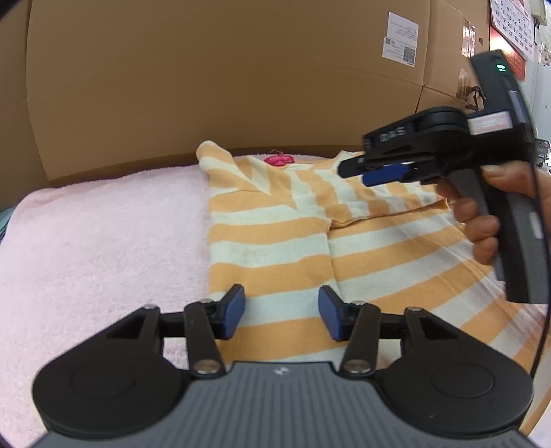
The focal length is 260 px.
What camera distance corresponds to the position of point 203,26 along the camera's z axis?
0.804 ft

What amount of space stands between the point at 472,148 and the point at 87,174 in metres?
0.476

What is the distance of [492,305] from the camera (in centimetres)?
15.6

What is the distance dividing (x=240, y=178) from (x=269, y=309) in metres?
0.169

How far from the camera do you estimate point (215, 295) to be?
16.2 cm

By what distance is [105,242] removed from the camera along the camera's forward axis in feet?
0.691

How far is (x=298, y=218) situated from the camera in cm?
23.4

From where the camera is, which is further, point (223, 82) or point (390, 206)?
point (223, 82)

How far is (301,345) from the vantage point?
5.37 inches

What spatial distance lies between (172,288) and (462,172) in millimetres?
233

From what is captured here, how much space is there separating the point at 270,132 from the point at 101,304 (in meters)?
0.331

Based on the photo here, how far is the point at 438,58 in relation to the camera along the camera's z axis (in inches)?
14.30

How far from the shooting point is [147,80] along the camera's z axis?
0.268 metres

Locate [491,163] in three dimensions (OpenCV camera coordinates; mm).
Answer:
(145, -46, 131)

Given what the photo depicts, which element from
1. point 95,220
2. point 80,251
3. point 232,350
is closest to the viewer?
point 232,350

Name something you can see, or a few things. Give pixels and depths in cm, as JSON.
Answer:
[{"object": "cardboard box", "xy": [207, 86], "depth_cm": 30.4}, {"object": "pink towel", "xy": [103, 241], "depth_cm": 21.0}, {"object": "striped shirt", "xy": [276, 241], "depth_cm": 21.1}]

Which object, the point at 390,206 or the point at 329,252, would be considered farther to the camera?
the point at 390,206

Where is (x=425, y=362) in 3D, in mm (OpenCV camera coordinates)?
(40, 37, 57)
